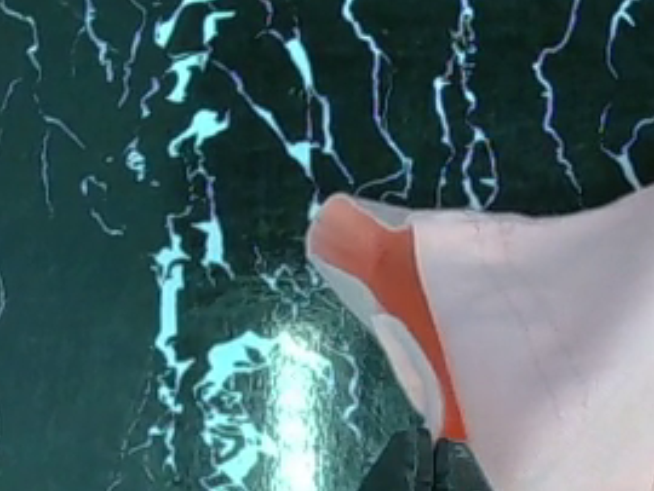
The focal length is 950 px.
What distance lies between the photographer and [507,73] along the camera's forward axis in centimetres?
31.5

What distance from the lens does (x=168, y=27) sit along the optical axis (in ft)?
1.10

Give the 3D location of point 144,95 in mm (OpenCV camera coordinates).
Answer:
(-60, -50, 335)

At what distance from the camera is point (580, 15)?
31.3 centimetres

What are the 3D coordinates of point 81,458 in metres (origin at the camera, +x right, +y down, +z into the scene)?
(-0.083, 0.073, 0.330)

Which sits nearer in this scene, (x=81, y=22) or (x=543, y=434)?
(x=543, y=434)

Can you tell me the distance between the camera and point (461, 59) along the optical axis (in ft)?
1.04

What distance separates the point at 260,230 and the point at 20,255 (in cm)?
8.3

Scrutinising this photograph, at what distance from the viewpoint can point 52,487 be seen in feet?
1.08

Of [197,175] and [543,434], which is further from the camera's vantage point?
[197,175]

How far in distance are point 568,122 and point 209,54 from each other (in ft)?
0.40

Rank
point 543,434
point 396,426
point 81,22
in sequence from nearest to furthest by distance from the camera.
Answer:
point 543,434 < point 396,426 < point 81,22

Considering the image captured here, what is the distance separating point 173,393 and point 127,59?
11.4 centimetres

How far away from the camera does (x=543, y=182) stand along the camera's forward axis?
0.31m

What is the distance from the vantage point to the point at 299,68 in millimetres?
327

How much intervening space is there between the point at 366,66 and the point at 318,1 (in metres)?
0.03

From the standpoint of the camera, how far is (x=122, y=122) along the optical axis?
335 mm

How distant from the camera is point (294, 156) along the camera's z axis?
0.33 metres

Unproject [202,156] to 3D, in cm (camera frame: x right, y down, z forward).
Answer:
(-4.1, -2.9, 33.0)

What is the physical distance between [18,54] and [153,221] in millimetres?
74

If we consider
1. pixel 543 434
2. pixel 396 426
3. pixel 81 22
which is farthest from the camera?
pixel 81 22

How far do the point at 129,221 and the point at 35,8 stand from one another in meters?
0.08
